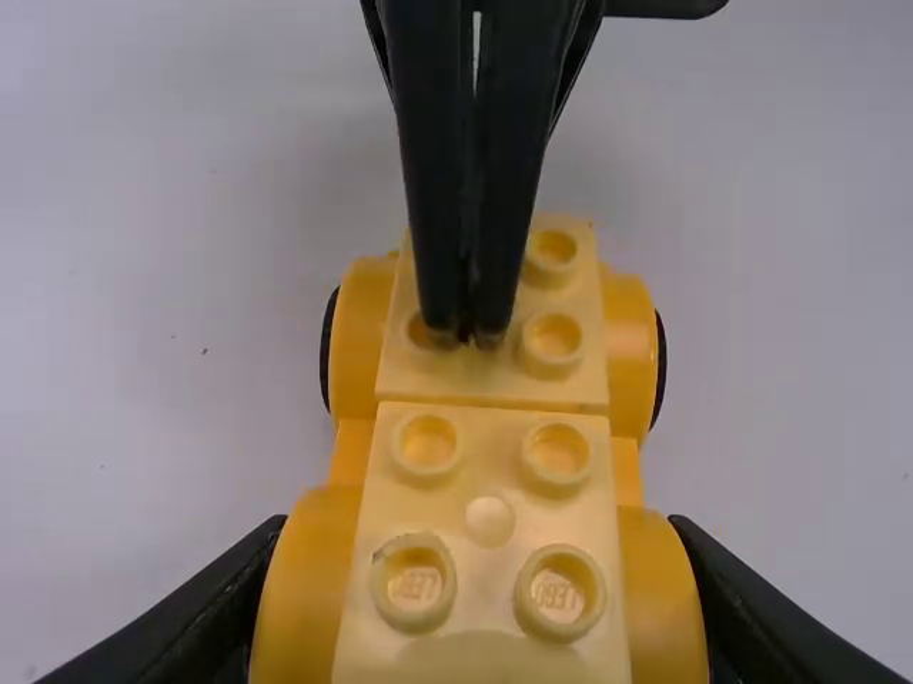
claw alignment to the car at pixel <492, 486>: Right: 0.1 inches, up: 1.1 inches.
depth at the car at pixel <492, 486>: 2.7 inches.
